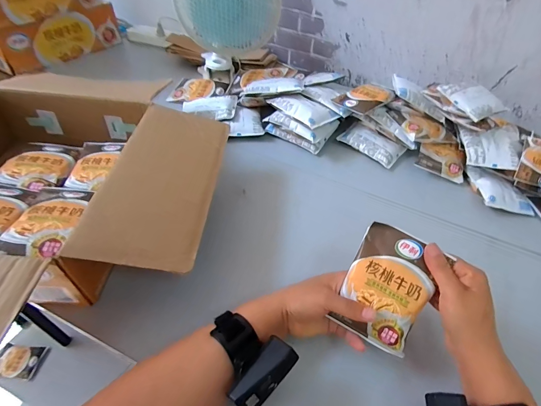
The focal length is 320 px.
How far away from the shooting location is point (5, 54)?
78.4cm

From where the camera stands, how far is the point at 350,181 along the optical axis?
1.989 feet

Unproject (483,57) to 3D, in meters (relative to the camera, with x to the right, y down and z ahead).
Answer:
(0.490, -0.333, 0.688)

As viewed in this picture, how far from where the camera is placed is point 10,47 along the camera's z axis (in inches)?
30.49

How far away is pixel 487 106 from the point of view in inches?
22.02

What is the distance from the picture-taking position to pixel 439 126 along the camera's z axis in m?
0.61

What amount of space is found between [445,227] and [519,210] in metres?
0.15

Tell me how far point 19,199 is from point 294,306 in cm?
41.0

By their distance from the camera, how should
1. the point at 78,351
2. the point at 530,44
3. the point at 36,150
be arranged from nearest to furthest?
the point at 36,150, the point at 530,44, the point at 78,351

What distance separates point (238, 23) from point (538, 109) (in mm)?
721

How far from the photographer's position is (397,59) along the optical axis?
0.78 m

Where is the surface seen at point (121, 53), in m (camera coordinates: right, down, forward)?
(-0.450, -0.458, 1.036)

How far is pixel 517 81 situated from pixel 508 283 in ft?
1.68

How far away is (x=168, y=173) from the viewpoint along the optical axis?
0.45m

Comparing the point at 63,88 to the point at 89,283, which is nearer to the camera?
the point at 89,283

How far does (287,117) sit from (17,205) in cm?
44.6

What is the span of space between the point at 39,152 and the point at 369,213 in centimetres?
55.2

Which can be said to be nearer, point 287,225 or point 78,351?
point 287,225

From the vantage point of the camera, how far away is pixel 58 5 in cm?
81.5

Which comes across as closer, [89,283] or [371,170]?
[89,283]

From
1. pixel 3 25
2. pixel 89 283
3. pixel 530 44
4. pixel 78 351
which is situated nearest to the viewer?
pixel 89 283

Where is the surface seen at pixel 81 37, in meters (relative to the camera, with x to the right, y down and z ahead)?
(-0.488, -0.434, 0.894)

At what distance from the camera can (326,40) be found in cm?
83.0
